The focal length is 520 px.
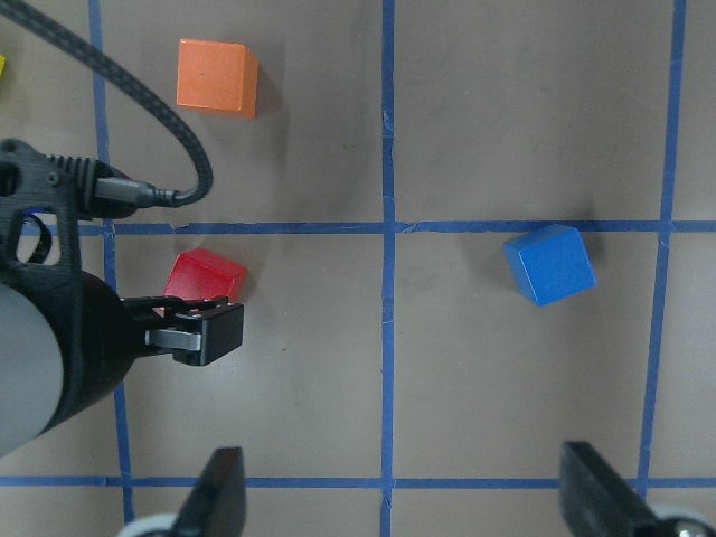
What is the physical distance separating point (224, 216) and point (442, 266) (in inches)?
7.67

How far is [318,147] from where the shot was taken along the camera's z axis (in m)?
0.441

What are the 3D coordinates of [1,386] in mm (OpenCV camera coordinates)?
(-122, 40, 176)

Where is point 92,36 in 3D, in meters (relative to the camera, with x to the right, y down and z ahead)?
(-0.223, -0.194, 0.432)

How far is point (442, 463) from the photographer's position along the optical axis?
48.1cm

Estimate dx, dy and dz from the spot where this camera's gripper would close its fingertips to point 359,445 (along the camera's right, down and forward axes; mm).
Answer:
(-12, 106, 320)

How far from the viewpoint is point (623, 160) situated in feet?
1.438

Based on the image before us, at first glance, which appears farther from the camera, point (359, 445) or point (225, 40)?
point (359, 445)

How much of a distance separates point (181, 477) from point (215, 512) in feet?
1.372

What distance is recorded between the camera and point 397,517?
0.490 m

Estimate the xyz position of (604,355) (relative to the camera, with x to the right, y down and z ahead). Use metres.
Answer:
(0.218, 0.077, 0.463)

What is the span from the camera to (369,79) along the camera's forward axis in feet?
1.419

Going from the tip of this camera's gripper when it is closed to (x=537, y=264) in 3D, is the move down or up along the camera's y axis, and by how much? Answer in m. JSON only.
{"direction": "up", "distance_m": 0.061}

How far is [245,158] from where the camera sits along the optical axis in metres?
0.444

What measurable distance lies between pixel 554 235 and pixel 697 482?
287mm

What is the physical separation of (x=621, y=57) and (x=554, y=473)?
1.211 feet

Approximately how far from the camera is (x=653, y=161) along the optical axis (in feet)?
1.436

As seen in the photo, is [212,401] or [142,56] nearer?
[142,56]

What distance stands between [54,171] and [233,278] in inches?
7.29

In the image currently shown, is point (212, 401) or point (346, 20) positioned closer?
point (346, 20)

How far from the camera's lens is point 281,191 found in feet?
1.469

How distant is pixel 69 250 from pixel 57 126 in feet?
0.877

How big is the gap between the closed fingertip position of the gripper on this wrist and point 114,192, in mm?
196

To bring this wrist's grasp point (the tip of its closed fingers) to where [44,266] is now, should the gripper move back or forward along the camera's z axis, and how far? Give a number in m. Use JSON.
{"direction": "forward", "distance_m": 0.066}

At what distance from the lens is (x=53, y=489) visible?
1.614 ft
